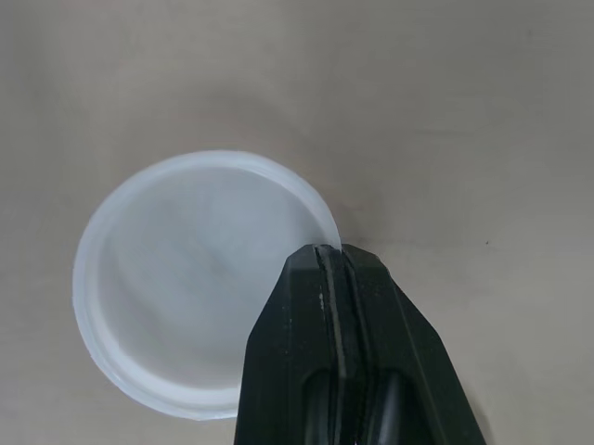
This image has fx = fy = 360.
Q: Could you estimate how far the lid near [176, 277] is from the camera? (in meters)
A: 0.099 m
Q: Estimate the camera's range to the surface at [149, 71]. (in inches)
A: 4.0 in
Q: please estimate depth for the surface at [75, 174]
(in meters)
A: 0.105 m
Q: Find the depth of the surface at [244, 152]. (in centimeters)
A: 10.6 cm
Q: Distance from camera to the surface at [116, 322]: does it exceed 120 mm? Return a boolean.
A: False
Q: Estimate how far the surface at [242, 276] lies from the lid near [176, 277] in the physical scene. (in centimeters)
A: 1.8 cm
